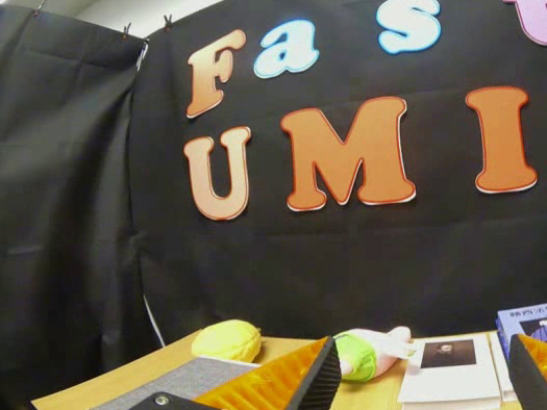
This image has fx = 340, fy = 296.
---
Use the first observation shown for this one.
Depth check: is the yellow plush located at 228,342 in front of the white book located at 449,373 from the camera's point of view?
no
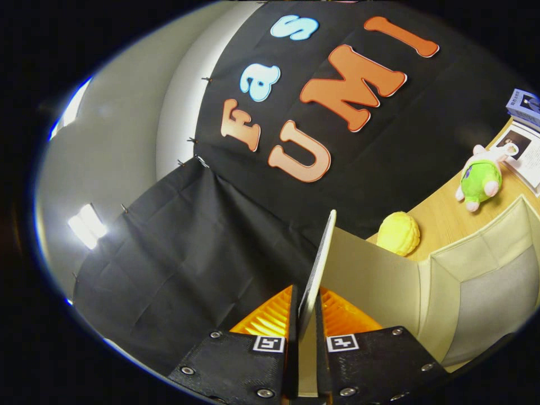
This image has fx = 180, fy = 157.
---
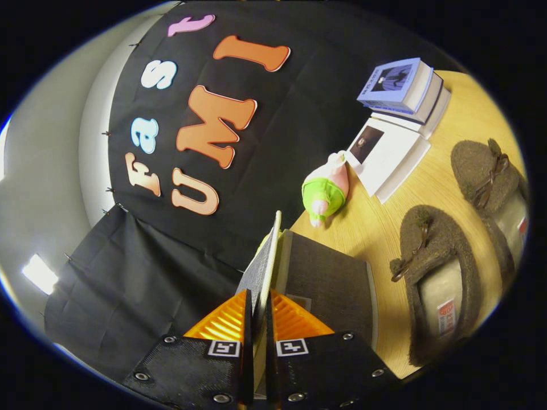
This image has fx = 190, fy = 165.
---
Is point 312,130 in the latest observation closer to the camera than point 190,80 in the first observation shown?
yes
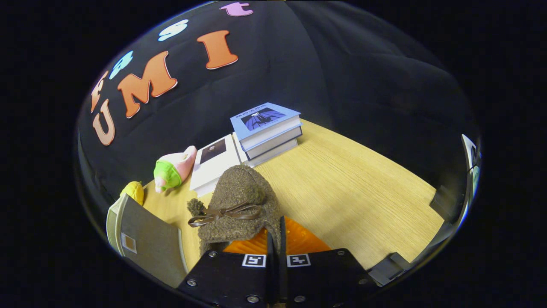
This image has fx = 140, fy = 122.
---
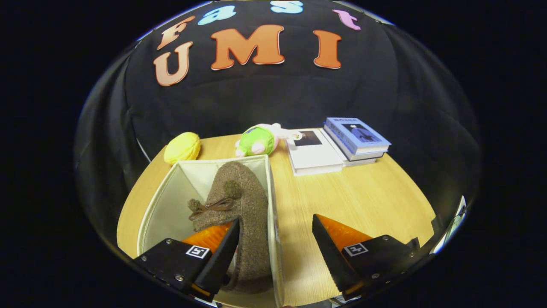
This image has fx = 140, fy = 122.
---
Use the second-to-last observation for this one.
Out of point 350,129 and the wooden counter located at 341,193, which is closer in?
the wooden counter located at 341,193
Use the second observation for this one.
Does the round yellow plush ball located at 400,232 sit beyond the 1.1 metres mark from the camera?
no
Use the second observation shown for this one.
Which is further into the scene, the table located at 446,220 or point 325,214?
point 325,214
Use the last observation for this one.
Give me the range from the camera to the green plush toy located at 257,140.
~0.415 metres
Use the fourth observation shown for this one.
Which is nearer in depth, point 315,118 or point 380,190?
point 380,190
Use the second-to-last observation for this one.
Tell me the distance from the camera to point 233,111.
~0.647 metres
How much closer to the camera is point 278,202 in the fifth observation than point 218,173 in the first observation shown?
0.756 metres
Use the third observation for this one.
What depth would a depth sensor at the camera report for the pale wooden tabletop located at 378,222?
~0.313 metres
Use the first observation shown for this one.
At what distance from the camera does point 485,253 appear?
~0.701 metres
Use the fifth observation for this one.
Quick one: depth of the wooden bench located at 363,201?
~0.318 metres
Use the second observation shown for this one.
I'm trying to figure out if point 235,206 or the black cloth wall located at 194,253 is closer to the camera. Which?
the black cloth wall located at 194,253
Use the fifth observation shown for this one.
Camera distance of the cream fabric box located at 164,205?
~0.176 metres
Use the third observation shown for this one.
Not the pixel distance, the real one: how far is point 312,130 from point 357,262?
~0.572 metres
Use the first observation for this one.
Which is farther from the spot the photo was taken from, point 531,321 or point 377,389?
point 377,389
